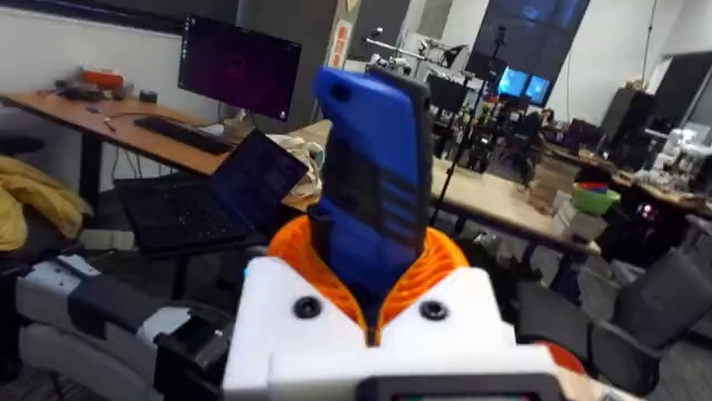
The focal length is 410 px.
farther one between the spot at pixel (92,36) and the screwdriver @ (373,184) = spot at pixel (92,36)
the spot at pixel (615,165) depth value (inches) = 229.3
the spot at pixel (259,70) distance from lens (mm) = 1817
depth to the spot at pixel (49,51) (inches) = 71.3
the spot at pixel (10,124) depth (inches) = 69.3
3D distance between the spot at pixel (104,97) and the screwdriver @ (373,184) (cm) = 226.1
